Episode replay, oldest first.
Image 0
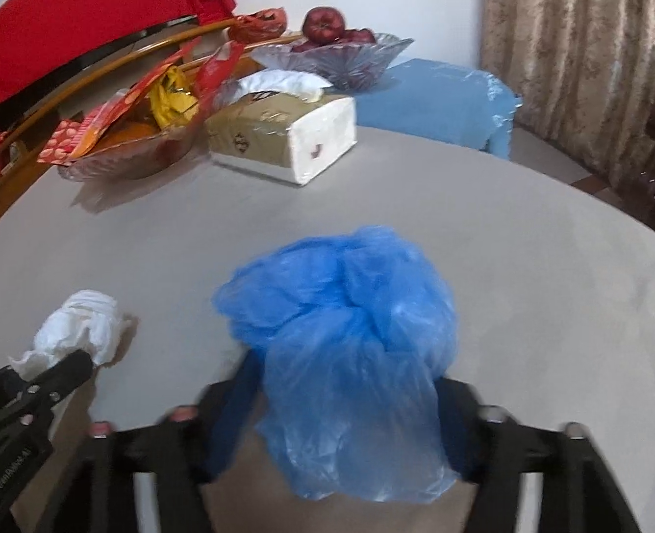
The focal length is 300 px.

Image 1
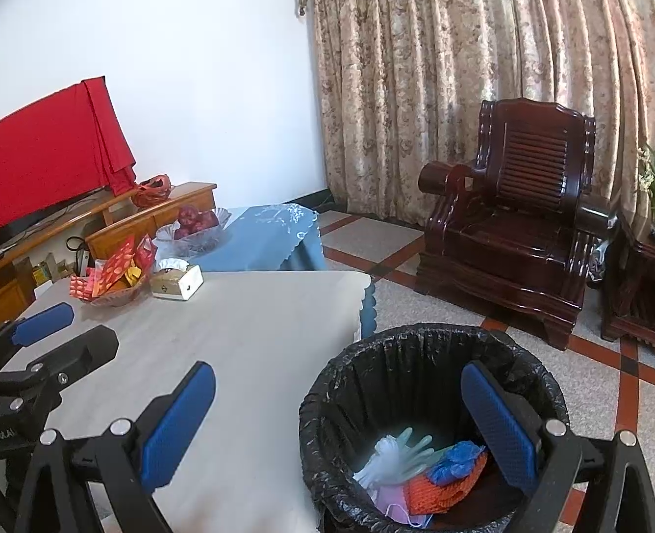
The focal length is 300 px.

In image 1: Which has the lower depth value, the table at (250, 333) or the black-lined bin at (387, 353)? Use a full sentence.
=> The nearer to the camera, of the table at (250, 333) and the black-lined bin at (387, 353), is the black-lined bin.
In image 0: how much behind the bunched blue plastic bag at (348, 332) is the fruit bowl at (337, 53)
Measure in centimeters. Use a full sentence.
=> From the viewpoint, the fruit bowl at (337, 53) is farther than the bunched blue plastic bag at (348, 332) by approximately 24.7 cm.
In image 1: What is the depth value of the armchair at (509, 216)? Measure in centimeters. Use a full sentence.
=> Relative to the camera, the armchair at (509, 216) sits at a depth of 135.8 cm.
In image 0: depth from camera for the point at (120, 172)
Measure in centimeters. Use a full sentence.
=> Relative to the camera, the point at (120, 172) sits at a depth of 27.4 cm.
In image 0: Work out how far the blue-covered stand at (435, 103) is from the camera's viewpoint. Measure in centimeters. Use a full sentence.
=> The blue-covered stand at (435, 103) is at a depth of 37.3 cm.
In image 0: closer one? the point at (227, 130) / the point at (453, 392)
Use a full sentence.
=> Depth-wise, of the point at (227, 130) and the point at (453, 392), the nearer is the point at (453, 392).
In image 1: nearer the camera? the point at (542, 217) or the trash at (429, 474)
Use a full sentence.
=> Comparing the point at (542, 217) with the trash at (429, 474), the nearer to the camera is the trash at (429, 474).
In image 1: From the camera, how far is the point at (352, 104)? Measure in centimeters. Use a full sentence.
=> The distance between the camera and the point at (352, 104) comes out to 211.6 cm.
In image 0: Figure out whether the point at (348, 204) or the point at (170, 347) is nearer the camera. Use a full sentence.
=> When the point at (170, 347) and the point at (348, 204) are compared by distance to the camera, the closer is the point at (170, 347).
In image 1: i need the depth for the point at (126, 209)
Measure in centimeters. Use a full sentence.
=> The distance between the lens and the point at (126, 209) is 142.0 cm.
